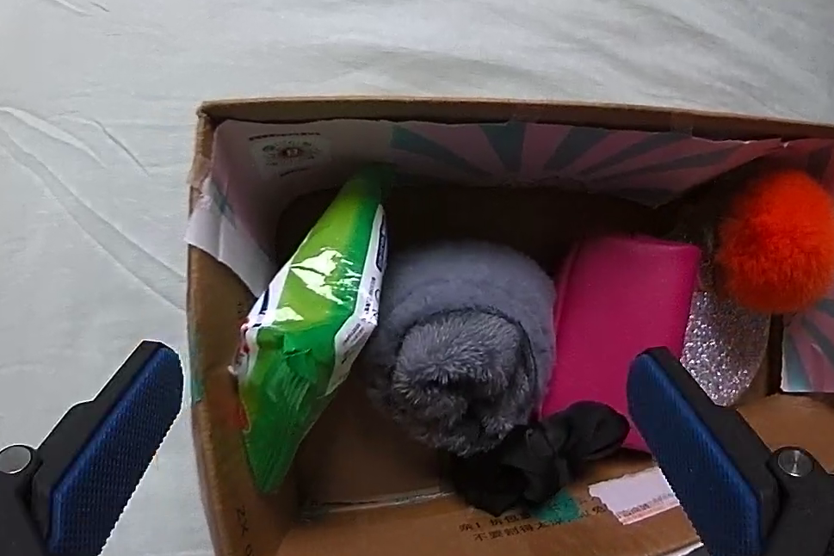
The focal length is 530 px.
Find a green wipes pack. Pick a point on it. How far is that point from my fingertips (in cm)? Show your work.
Where the fingertips would meet: at (404, 345), depth ≈ 13.1 cm
Green wipes pack: at (311, 325), depth ≈ 15.2 cm
Ahead = object depth − fingertip depth = 15.2 − 13.1 = 2.1 cm
Right of the fingertips ≈ -2.7 cm
Down from the fingertips ≈ 0.0 cm
Distance = √(ahead² + right² + down²) = √(2.1² + (-2.7)² + 0.0²) = 3.4 cm
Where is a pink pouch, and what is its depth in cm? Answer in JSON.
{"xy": [620, 316], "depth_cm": 21.4}
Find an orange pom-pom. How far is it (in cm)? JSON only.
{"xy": [781, 239], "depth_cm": 19.9}
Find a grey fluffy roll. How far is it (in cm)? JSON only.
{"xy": [466, 343], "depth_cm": 17.5}
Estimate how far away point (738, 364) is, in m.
0.241
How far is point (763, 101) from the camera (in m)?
0.284
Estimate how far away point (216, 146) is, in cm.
15.9
